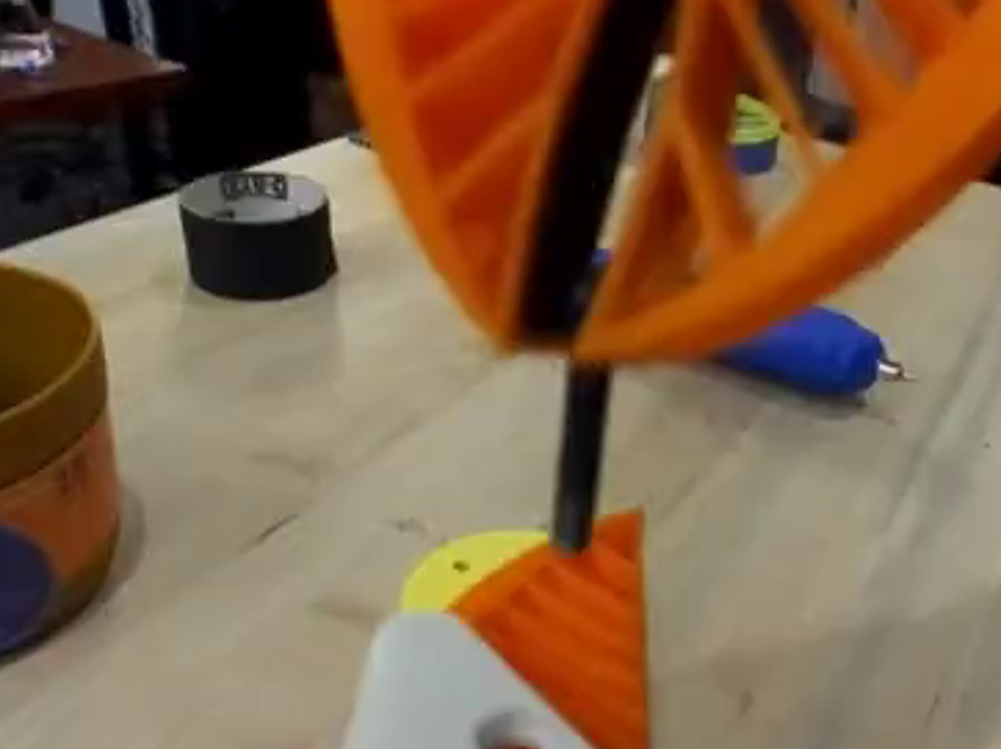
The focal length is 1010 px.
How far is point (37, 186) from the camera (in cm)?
291.1
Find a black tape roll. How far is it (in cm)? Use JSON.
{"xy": [253, 214], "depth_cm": 58.8}
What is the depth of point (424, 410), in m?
0.523
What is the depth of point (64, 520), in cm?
34.9
